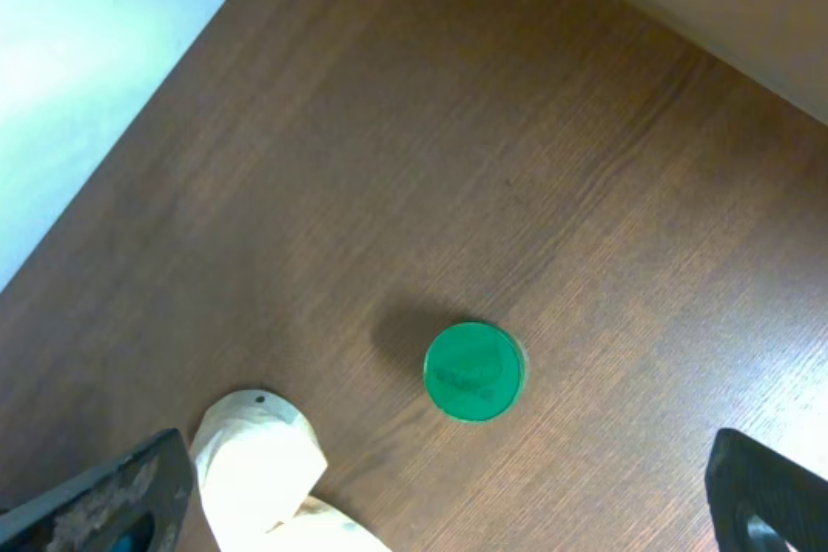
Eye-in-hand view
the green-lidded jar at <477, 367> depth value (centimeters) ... 33.1
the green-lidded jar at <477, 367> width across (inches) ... 2.7
